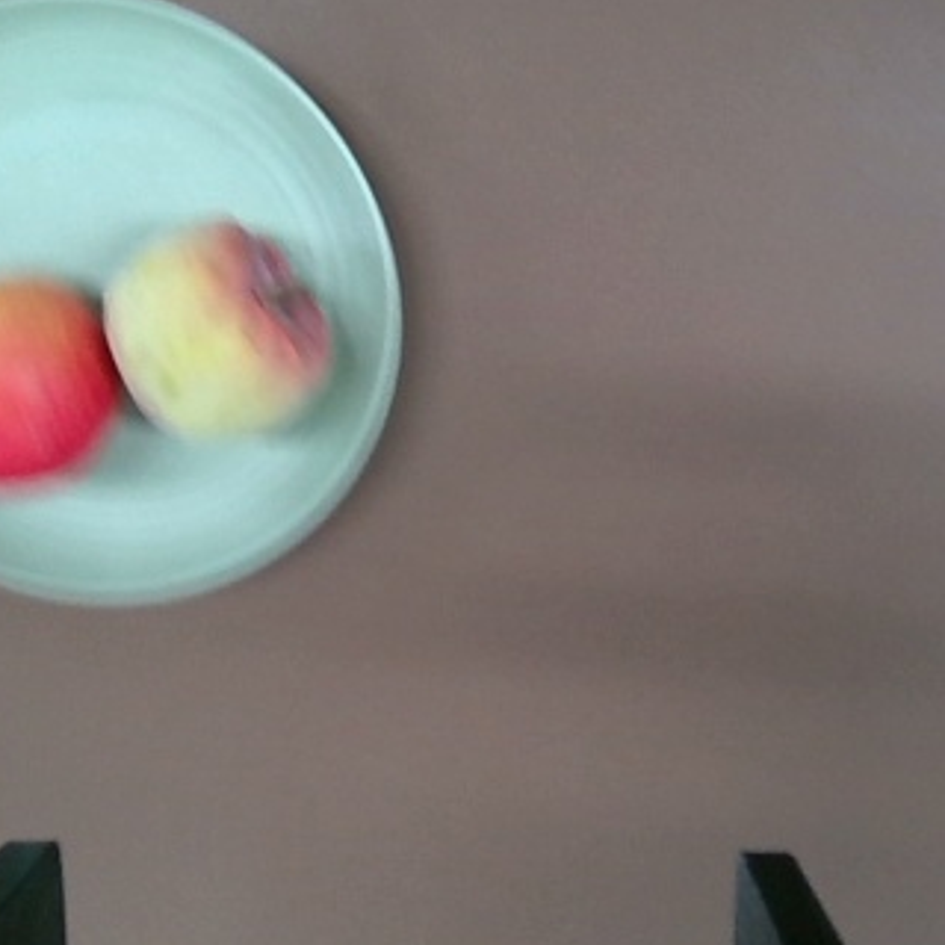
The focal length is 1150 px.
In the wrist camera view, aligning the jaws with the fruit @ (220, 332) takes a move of 3 inches to the left and 3 inches up.
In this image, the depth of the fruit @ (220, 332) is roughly 15 inches.
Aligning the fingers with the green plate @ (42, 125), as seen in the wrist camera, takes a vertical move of 6 inches up.
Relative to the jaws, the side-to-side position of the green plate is 6 inches to the left.
